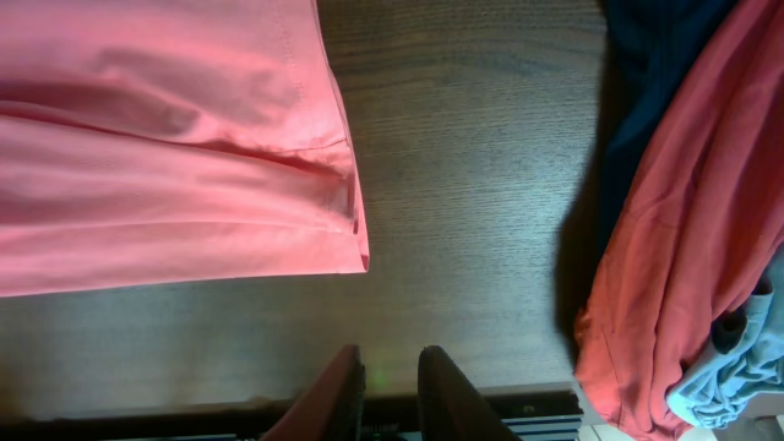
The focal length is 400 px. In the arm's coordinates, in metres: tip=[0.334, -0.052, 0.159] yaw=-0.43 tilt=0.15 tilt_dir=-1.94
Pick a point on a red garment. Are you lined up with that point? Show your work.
Red garment: at (695, 240)
Where the gripper would land: (387, 122)
Gap right in the image ≈ 0.177 m
Gap up in the image ≈ -0.053 m
Image right, in the arm's axes = (cos(yaw), sin(yaw)) = (cos(-0.43), sin(-0.43)) = (0.909, -0.417)
Image up, in the arm's axes = (-sin(yaw), cos(yaw)) = (0.417, 0.909)
Move = gap right · image right + gap up · image up = 0.177 · (0.909, -0.417) + (-0.053) · (0.417, 0.909) = (0.139, -0.122) m
Target = tip + move = (0.334, -0.052) + (0.139, -0.122) = (0.473, -0.174) m
Length of the move = √(0.139² + (-0.122)²) = 0.185 m
Lined up (within 0.02 m)? 0.185 ≥ 0.02, so no
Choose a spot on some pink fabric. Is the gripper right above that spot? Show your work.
Pink fabric: at (178, 167)
Where the gripper would land: (387, 122)
Gap right in the image ≈ -0.134 m
Gap up in the image ≈ -0.030 m
Image right, in the arm's axes = (cos(yaw), sin(yaw)) = (cos(-0.43), sin(-0.43)) = (0.909, -0.417)
Image up, in the arm's axes = (-sin(yaw), cos(yaw)) = (0.417, 0.909)
Move = gap right · image right + gap up · image up = -0.134 · (0.909, -0.417) + (-0.030) · (0.417, 0.909) = (-0.134, 0.029) m
Target = tip + move = (0.334, -0.052) + (-0.134, 0.029) = (0.200, -0.023) m
Length of the move = √((-0.134)² + 0.029²) = 0.137 m
Lined up (within 0.02 m)? 0.137 ≥ 0.02, so no
